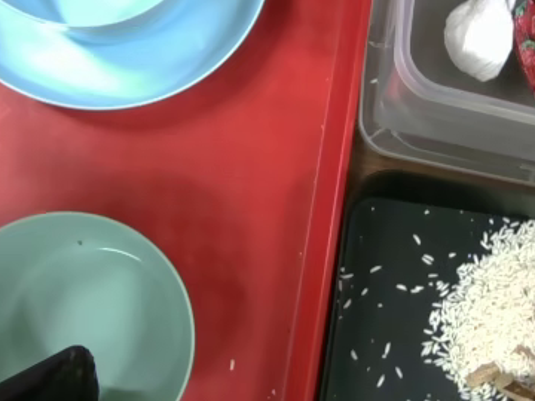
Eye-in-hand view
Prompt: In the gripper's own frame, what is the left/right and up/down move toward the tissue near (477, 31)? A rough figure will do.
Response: 83 millimeters right; 42 millimeters up

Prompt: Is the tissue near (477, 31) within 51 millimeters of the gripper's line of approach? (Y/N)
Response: N

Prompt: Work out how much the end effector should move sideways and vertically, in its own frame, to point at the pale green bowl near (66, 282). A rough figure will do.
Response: 142 millimeters left; 80 millimeters down

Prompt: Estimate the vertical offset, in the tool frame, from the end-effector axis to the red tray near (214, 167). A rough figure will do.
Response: 31 millimeters down

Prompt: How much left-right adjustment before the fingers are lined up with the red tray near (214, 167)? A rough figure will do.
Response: 66 millimeters left

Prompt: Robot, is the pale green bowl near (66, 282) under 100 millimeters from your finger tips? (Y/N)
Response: N

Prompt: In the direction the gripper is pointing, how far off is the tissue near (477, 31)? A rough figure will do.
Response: about 210 millimeters

